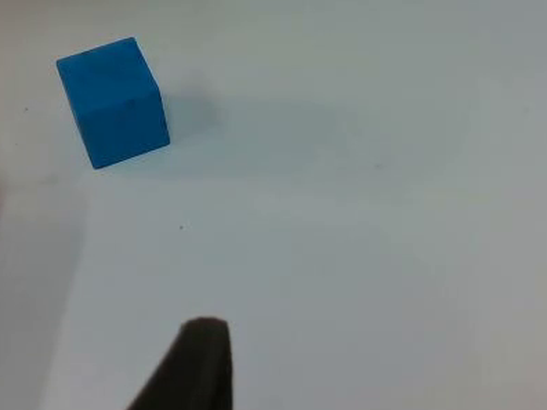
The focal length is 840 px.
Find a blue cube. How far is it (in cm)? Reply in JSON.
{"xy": [113, 102], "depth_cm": 47.1}
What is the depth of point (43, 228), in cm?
47.7
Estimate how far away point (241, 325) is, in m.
0.432
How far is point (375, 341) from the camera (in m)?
0.423
